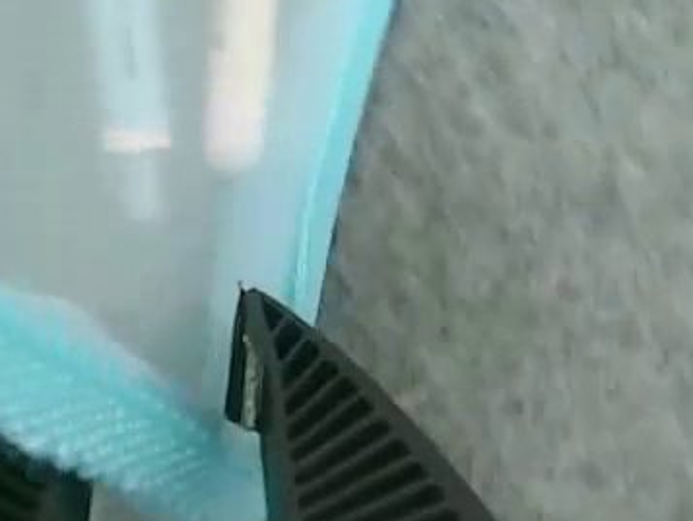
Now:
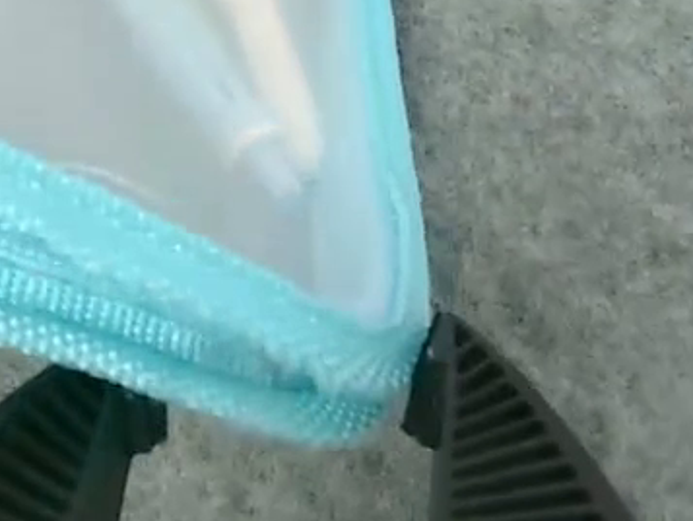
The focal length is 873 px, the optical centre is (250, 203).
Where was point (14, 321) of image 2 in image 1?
moved
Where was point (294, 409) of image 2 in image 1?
moved
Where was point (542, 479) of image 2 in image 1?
on the gripper
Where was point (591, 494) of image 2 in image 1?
on the gripper
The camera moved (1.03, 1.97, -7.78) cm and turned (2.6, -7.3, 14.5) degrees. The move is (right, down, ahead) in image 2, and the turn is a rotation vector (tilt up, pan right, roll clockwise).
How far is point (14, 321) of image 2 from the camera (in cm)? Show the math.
Match in image 1: it moved, so can't triangulate
Estimated depth ≈ 9.8 cm
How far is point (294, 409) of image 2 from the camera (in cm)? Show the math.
Match in image 1: it moved, so can't triangulate
Estimated depth ≈ 11.8 cm
